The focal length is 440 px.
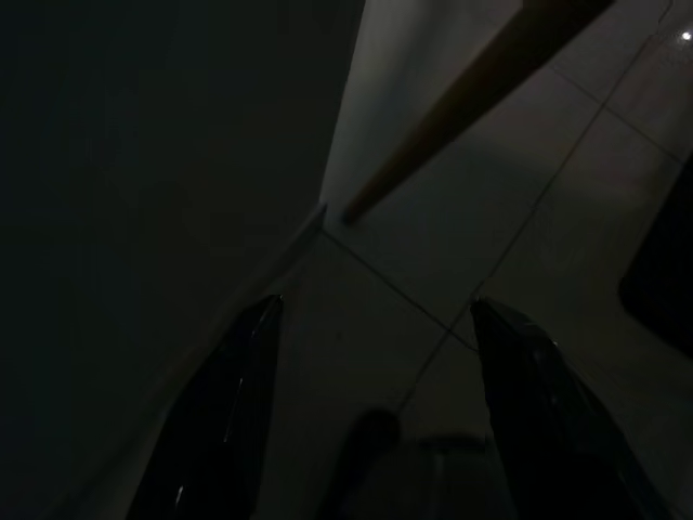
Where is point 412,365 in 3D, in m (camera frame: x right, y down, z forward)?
(0.100, 0.179, 0.728)

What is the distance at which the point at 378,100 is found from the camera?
0.872 metres

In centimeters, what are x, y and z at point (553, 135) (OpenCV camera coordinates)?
(42.0, -25.1, 91.4)

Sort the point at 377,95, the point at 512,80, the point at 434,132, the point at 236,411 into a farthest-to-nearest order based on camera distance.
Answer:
the point at 377,95 > the point at 434,132 > the point at 512,80 > the point at 236,411

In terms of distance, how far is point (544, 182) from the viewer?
0.880 metres

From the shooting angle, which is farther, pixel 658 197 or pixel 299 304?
pixel 658 197

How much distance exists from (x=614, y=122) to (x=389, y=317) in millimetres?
663

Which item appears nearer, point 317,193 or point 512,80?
point 512,80

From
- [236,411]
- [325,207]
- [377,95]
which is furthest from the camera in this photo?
[377,95]

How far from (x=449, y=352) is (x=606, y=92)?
68.6 cm

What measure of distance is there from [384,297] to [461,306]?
0.449 ft

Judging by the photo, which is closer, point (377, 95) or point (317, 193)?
point (317, 193)

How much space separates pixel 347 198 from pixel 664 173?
2.238 feet

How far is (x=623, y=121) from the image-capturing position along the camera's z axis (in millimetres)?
948

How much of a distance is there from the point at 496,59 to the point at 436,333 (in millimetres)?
468

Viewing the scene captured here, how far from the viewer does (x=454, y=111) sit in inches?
18.14

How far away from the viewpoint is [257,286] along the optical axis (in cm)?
61.6

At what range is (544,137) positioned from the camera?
91.0cm

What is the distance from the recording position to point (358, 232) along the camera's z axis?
0.789 metres

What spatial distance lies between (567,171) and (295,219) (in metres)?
0.624

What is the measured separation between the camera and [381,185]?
0.621 m

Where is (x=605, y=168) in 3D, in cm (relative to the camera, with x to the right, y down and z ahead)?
(52.7, -18.3, 91.1)

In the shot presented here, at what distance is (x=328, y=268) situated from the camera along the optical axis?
30.10 inches
